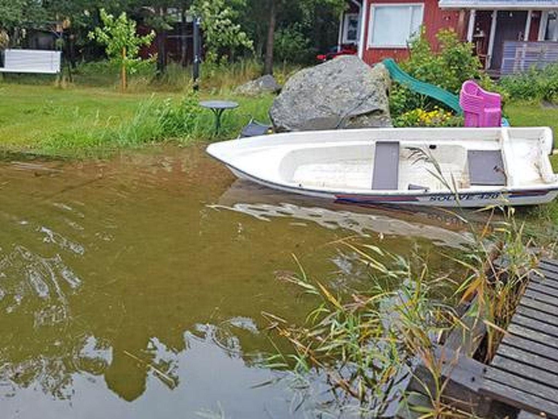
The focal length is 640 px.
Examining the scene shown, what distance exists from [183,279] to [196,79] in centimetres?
801

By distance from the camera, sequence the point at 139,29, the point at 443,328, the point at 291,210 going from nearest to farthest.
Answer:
the point at 443,328
the point at 291,210
the point at 139,29

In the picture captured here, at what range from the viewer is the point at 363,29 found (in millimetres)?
17656

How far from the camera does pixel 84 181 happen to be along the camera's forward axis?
7.30 meters

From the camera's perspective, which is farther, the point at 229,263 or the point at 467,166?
the point at 467,166

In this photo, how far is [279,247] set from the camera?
5.51 m

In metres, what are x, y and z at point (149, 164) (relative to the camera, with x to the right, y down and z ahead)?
(-1.70, -0.59, 8.35)

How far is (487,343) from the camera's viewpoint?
3.30 meters

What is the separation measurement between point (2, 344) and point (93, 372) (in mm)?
645

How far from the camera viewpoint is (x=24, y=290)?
4426 millimetres

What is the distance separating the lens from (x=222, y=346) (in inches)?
151

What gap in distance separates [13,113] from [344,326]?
8.91m

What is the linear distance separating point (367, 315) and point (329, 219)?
8.10 ft

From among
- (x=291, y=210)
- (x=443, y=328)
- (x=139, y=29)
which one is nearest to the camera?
(x=443, y=328)

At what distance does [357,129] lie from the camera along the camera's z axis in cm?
843

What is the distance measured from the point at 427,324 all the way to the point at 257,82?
11.6 meters

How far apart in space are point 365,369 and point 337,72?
651 cm

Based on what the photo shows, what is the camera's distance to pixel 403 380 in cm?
344

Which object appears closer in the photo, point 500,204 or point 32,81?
point 500,204

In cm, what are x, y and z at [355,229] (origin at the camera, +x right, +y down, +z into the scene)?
(73, 19, 608)

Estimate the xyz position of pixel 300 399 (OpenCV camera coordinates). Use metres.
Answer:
(0.11, 0.99, 3.33)

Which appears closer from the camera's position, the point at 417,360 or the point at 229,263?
the point at 417,360

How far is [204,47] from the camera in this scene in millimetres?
18188
